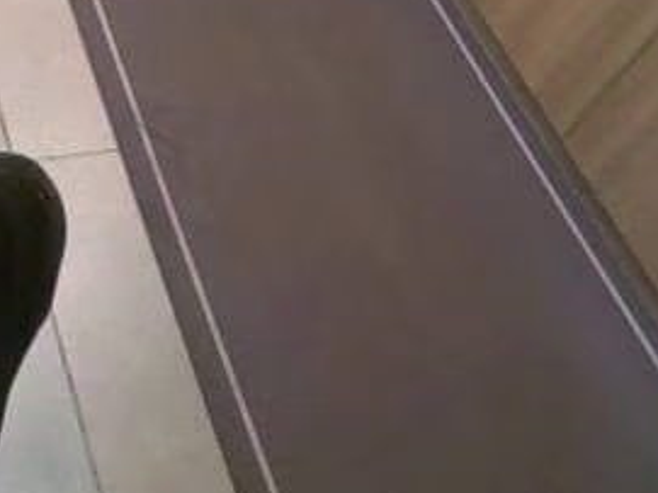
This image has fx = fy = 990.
Q: Please report the distance between the lens and pixel [110, 443]. Answer in metres.
A: 0.805 m.
Q: Please report the distance between the lens and pixel [486, 71]. Answer in metres.
A: 1.221 m.
Q: how far away is pixel [532, 76] from the camera in this shot
Answer in metres.
A: 1.205 m.
